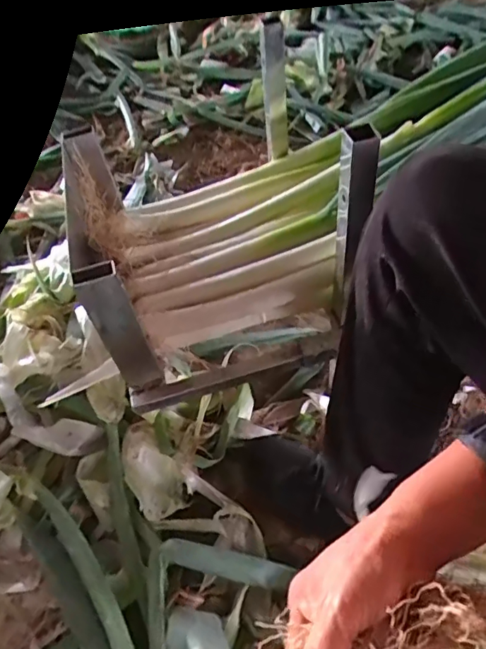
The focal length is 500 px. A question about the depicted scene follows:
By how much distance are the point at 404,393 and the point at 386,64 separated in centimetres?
155.4

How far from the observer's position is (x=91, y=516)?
2.050 feet

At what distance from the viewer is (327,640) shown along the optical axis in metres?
0.26

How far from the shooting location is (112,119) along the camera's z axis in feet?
5.06

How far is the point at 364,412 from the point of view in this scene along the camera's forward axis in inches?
19.13

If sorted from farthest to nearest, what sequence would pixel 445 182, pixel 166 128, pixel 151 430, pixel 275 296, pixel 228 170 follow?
pixel 166 128 → pixel 228 170 → pixel 151 430 → pixel 275 296 → pixel 445 182

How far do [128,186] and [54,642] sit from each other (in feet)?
3.04

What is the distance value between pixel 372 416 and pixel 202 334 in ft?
0.73

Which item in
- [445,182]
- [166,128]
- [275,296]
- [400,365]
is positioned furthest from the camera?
[166,128]

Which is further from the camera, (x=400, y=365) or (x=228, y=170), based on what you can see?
(x=228, y=170)

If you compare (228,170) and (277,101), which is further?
(228,170)

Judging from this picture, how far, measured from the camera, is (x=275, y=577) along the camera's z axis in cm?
56.1

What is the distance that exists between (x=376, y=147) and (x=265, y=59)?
1.055ft

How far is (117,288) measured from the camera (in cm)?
47.7

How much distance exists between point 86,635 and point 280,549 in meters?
0.24

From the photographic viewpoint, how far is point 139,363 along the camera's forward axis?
55.9 centimetres

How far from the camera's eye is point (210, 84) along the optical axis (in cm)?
159.1

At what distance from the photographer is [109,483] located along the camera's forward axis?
0.62 meters

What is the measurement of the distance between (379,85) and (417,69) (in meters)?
0.27

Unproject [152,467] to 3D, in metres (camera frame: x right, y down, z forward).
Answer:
(-0.117, 0.184, 0.648)

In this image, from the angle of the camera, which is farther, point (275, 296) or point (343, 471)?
point (275, 296)

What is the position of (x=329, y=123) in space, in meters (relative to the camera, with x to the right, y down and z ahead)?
(0.242, -0.562, 1.406)

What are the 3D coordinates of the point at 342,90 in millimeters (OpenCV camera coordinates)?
(305, -720, 1546)
